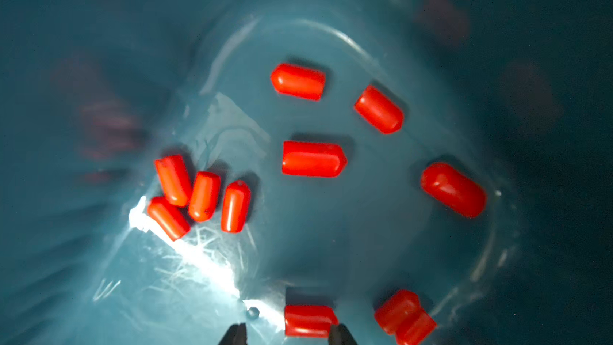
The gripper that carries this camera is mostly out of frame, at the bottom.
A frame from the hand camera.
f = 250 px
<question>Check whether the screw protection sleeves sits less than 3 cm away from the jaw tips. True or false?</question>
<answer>false</answer>
